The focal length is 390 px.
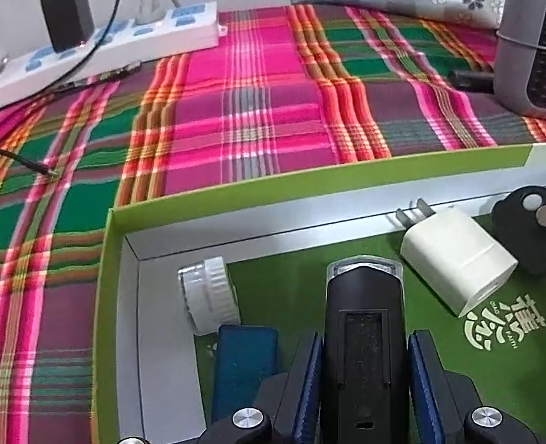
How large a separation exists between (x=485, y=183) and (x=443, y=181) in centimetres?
2.6

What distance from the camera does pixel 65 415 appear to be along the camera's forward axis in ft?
0.43

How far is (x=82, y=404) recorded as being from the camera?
0.443 ft

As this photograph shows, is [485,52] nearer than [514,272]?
No

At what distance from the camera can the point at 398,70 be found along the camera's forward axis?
28.7cm

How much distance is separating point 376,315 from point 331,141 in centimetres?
13.8

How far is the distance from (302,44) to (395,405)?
314mm

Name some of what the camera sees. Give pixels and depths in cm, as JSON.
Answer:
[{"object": "white charger plug", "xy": [459, 260], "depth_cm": 13.8}, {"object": "white power strip", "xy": [109, 47], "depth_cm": 31.6}, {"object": "blue block", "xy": [242, 369], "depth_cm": 12.4}, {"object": "shallow box", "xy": [300, 184], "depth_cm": 16.1}, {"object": "white round cap", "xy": [207, 292], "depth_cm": 13.4}, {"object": "black remote", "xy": [538, 229], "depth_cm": 14.8}]

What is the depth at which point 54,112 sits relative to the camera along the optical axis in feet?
0.96

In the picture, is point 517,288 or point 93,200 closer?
point 517,288

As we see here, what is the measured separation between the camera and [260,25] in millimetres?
367

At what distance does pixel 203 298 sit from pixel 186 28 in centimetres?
27.7

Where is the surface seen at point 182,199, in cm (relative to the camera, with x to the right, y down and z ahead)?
(-3.7, -0.9, 15.7)

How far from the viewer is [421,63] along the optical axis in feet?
0.97

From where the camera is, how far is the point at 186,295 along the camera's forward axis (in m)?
0.14

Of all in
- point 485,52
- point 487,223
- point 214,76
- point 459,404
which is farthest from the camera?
point 485,52

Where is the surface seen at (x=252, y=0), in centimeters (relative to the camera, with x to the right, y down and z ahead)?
(-4.4, -31.8, 50.8)

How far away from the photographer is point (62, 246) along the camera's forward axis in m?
0.19
